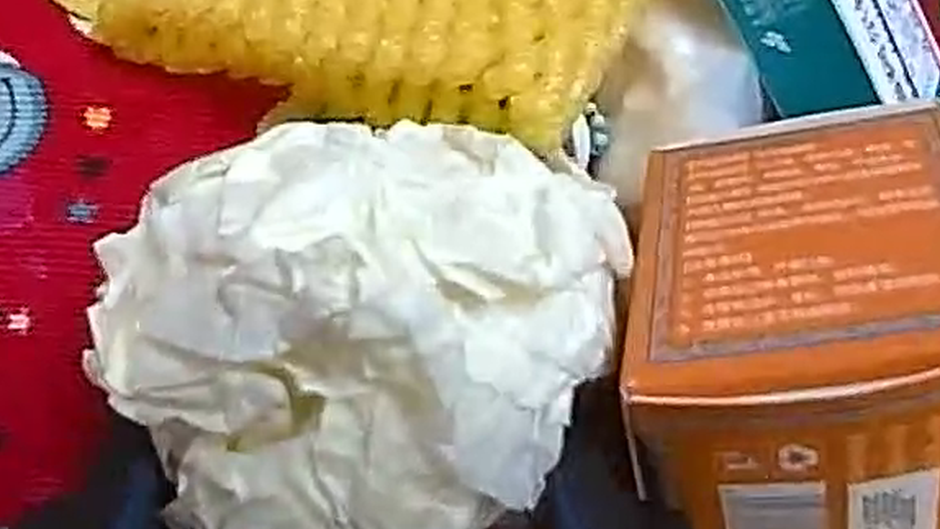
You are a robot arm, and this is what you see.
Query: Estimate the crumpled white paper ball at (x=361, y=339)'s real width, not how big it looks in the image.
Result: Somewhere near 5.8 cm.
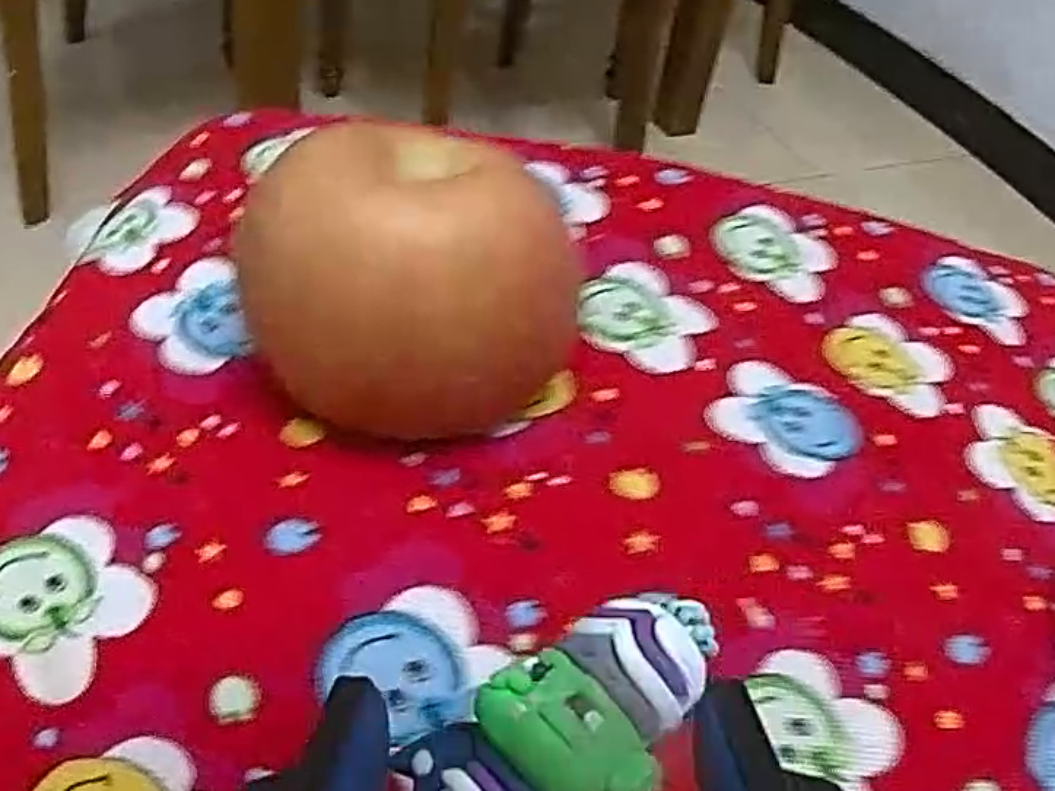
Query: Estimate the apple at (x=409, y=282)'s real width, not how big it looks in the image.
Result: Somewhere near 7.2 cm.
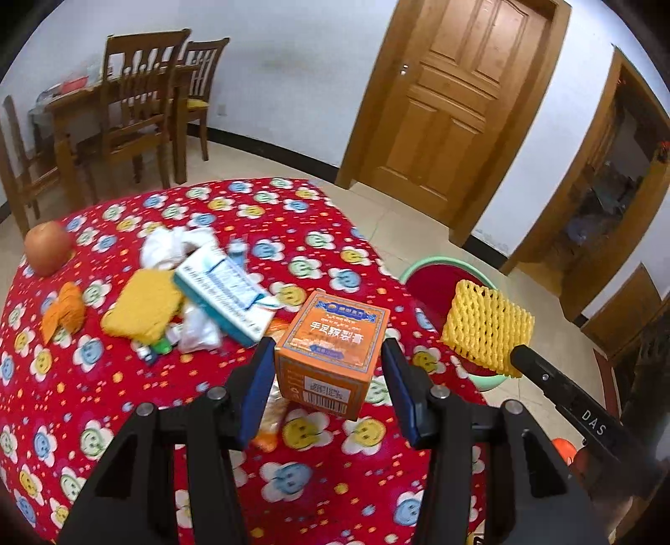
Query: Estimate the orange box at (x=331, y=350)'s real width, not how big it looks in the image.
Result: Somewhere near 4.4 cm.
